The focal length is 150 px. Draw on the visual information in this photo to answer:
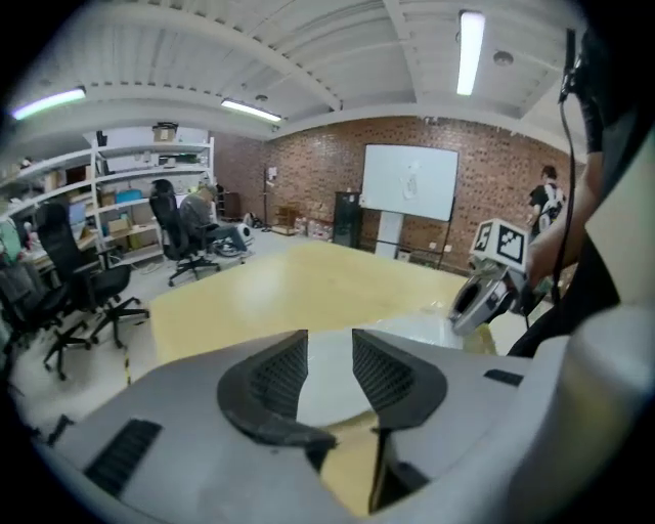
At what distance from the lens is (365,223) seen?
274.8 cm

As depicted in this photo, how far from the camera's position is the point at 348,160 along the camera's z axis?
2543 mm

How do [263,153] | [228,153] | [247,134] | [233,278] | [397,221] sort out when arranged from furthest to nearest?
[228,153]
[263,153]
[247,134]
[397,221]
[233,278]

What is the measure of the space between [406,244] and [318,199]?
6.335ft

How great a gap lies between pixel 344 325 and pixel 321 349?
5.9 cm

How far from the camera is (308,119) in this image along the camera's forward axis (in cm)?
266.8

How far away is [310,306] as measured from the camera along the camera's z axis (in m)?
0.278

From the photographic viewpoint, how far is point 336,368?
0.538 ft

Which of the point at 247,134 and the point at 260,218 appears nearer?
the point at 247,134

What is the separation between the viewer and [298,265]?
0.433m

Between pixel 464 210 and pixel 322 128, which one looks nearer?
pixel 464 210

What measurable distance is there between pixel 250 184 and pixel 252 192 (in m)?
0.274

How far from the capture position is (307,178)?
3.100 m

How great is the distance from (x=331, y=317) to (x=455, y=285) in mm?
375

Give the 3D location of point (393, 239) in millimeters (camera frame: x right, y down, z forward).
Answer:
(1011, -259, 2281)

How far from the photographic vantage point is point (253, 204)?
4.322 meters

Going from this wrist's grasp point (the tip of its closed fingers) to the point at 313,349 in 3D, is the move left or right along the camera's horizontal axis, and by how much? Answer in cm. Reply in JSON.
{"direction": "left", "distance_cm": 2.8}

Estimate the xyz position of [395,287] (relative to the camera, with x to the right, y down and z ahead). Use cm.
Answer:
(16.3, 7.4, 35.3)

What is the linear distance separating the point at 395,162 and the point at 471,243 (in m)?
1.686

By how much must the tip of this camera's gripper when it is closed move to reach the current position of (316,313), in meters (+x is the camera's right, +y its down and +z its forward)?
(-0.028, 0.047, 0.151)

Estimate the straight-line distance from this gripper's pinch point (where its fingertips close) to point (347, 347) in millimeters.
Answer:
113

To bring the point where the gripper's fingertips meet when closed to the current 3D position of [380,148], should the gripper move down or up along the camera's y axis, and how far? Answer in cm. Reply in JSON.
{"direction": "up", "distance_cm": 145.4}

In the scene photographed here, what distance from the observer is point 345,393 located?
13.4cm

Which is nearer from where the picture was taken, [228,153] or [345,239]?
[345,239]

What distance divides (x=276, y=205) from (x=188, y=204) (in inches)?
102.20

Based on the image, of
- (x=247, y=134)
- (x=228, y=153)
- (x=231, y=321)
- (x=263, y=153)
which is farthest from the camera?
(x=228, y=153)

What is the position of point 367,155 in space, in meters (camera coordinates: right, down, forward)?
(0.527, -1.354, 1.806)
